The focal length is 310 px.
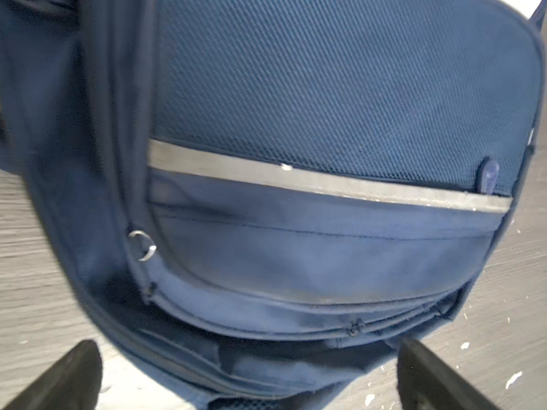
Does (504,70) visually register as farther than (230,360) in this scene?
Yes

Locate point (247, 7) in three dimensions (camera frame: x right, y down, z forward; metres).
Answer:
(-0.011, -0.074, 0.118)

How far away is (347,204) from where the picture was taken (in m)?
0.154

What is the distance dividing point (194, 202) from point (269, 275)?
0.049 metres

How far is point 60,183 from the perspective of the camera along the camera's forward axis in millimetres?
129

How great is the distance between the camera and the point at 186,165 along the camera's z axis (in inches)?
4.60

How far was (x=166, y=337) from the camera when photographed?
145mm

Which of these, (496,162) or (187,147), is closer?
(187,147)

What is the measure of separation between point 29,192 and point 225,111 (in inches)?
3.59

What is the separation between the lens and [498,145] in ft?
0.683

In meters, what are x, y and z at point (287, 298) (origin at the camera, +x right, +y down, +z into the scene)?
(0.006, 0.042, 0.151)

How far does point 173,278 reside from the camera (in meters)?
0.134

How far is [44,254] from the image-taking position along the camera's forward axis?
6.41 inches

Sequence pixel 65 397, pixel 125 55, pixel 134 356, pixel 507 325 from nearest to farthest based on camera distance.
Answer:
pixel 65 397 → pixel 125 55 → pixel 134 356 → pixel 507 325

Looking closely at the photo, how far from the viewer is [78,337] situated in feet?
0.575

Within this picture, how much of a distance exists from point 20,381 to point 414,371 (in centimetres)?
19.9

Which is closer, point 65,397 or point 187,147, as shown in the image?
point 65,397

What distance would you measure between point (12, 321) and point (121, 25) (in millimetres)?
158

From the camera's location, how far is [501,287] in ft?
1.273

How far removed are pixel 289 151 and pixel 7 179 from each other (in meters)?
0.151

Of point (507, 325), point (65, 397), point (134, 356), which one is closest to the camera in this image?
point (65, 397)

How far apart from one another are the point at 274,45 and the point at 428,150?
103 mm

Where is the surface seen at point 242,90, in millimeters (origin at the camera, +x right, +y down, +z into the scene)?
(-13, -44, 123)
